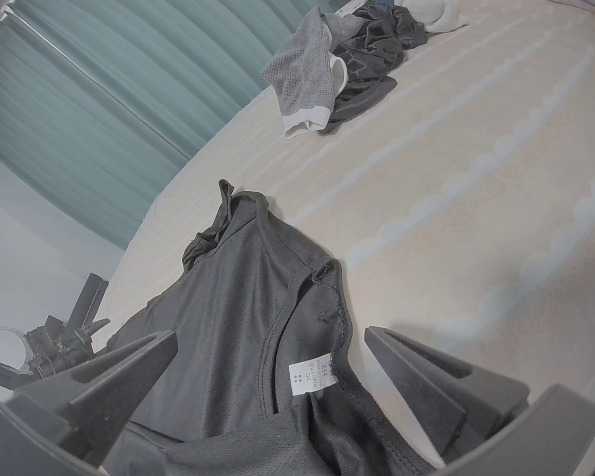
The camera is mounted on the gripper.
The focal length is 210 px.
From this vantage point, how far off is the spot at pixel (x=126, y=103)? Somewhere near 100.8 centimetres.
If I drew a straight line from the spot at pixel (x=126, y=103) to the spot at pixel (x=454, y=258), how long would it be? roughly 188.0 centimetres
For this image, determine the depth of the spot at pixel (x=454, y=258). Maybe 11.0 centimetres.
